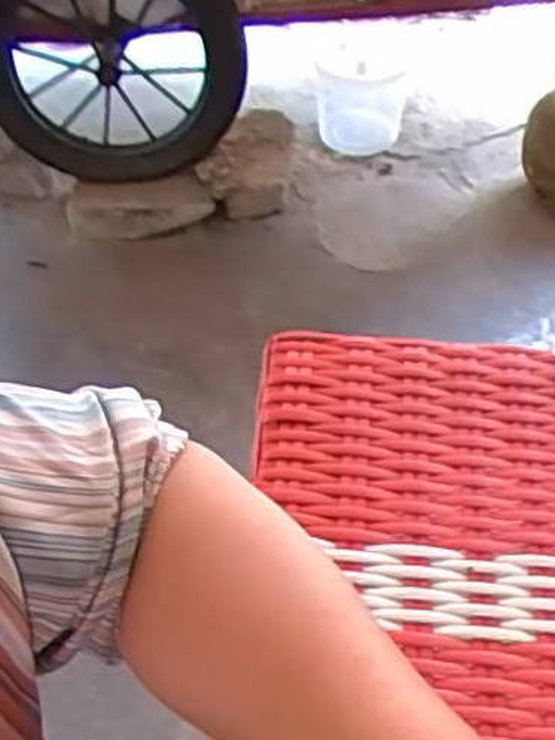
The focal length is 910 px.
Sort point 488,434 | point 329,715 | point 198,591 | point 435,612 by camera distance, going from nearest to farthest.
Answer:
1. point 329,715
2. point 198,591
3. point 435,612
4. point 488,434

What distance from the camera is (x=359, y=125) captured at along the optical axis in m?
1.940

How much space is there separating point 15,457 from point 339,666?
5.32 inches

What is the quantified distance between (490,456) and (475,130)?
1.595 metres

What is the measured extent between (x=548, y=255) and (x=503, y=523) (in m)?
1.430

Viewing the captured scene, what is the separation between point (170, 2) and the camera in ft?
4.990

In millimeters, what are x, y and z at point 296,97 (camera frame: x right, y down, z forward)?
(43, -589, 2036)

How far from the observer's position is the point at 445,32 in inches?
90.56

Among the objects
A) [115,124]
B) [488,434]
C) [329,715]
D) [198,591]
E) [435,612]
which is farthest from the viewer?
[115,124]

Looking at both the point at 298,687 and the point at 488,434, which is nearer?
the point at 298,687

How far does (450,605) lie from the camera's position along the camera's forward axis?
0.414 metres

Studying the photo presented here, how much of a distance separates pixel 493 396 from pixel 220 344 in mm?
1115

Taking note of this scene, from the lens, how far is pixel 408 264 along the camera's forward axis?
1726mm

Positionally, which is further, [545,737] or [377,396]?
[377,396]

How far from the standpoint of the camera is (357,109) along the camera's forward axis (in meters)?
1.921

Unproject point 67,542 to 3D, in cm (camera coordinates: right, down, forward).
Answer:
(-7.5, 6.2, 32.7)

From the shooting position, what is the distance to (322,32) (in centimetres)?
214.1

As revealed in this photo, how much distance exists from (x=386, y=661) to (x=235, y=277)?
140.7 centimetres

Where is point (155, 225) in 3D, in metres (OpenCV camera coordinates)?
(-0.225, -0.265, 1.724)

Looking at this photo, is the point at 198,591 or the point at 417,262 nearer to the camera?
the point at 198,591

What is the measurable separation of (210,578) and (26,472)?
78mm

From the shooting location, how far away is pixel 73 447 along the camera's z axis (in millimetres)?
345

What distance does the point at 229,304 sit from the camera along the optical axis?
1.659 m
